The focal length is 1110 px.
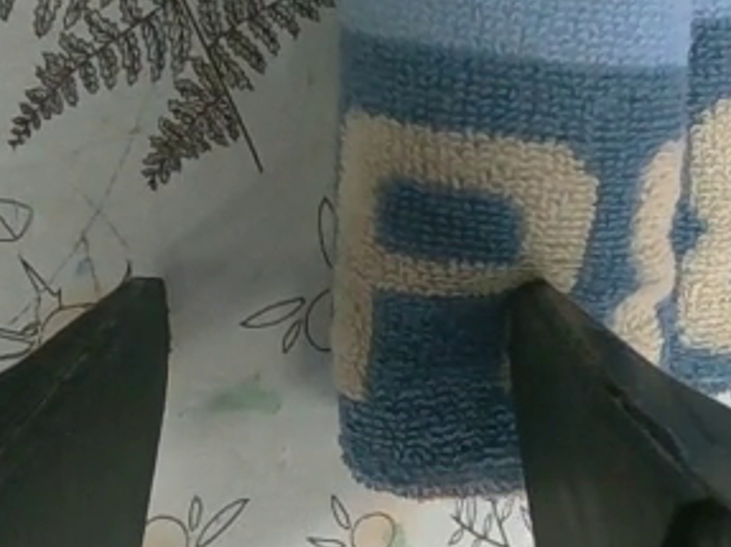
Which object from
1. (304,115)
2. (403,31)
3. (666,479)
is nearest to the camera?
(666,479)

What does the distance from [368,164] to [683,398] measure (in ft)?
0.18

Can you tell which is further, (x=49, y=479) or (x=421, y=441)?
(x=421, y=441)

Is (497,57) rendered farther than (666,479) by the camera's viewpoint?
Yes

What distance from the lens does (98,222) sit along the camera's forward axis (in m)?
0.15

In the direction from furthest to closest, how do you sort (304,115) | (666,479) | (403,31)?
(304,115), (403,31), (666,479)

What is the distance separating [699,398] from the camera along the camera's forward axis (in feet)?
0.34

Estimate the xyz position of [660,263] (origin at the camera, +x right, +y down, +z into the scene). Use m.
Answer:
(0.043, -0.002, 0.163)

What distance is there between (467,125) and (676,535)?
7.5 centimetres

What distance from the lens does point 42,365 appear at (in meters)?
0.11

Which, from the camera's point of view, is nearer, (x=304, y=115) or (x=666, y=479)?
(x=666, y=479)

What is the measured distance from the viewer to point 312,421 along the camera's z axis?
17.3 centimetres

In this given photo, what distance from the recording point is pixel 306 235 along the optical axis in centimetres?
16.3

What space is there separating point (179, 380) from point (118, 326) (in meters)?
0.04

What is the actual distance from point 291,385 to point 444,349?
0.094ft

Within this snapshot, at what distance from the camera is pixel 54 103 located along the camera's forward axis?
140 mm

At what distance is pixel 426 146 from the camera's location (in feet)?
0.47

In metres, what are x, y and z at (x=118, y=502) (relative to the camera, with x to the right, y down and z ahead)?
(-0.027, 0.024, 0.120)

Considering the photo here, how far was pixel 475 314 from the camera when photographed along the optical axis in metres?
0.15

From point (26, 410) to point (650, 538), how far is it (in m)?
0.05

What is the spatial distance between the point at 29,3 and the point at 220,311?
5.1 centimetres

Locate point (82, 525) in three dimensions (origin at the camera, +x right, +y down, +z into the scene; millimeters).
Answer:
(-27, 23, 105)

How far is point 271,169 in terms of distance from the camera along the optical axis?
157 millimetres
